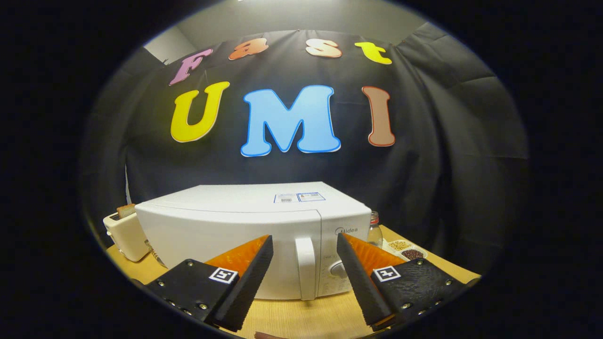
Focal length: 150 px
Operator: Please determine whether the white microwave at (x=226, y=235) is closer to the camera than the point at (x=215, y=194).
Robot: yes
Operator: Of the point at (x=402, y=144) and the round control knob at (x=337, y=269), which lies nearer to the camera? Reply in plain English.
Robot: The round control knob at (x=337, y=269) is closest.
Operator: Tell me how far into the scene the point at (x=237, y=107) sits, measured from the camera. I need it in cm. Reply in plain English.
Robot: It's roughly 49.0cm from the lens.
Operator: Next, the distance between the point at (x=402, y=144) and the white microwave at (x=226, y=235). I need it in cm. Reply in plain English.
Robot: It's about 68.1cm.
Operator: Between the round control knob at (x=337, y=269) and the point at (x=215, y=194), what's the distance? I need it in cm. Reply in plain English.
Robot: ~28.5cm
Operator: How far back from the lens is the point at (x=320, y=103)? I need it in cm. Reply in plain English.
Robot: Estimated at 50.6cm.
